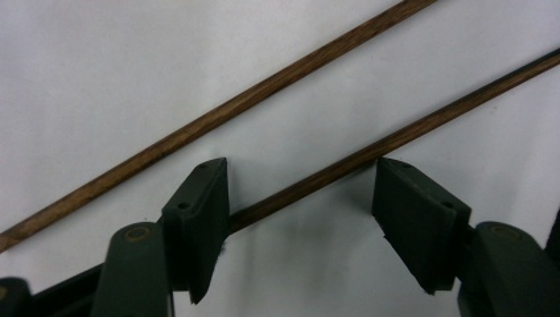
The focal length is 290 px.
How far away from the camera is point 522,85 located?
0.329 ft

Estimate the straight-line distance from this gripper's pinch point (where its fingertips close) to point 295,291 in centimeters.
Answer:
4.6

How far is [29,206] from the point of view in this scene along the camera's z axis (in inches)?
4.35

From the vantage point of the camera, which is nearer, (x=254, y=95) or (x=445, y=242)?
(x=445, y=242)

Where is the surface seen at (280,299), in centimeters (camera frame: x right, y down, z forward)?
(0.0, 5.7, 11.5)

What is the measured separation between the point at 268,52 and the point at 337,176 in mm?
51

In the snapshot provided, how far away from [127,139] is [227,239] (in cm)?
5.3

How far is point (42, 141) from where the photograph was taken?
0.106 metres

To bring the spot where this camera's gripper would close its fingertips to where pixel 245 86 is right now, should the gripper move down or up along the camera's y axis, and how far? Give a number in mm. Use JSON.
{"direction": "up", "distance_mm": 33}

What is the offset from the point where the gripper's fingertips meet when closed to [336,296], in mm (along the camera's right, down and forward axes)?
(13, 48, 1)

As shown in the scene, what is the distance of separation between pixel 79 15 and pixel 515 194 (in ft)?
0.560

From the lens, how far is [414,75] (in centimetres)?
10.0

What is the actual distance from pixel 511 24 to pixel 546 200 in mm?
66

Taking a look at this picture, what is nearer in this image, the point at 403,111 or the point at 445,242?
the point at 445,242

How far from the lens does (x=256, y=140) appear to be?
10.5cm

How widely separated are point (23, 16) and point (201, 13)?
0.062m

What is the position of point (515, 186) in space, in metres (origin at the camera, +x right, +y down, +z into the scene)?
(0.088, 0.010, 0.106)

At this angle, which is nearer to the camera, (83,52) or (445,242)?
(445,242)

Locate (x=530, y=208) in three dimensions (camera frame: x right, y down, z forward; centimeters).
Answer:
(9.5, 1.9, 10.8)

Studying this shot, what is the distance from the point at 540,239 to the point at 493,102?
0.058m

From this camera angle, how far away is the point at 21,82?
0.103 m

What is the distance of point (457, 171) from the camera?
0.106 m

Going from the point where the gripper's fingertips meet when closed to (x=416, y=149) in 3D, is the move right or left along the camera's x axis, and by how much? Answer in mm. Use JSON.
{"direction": "right", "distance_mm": 40}

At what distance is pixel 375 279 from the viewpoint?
0.371 feet

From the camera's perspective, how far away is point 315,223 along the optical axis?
11.0 cm
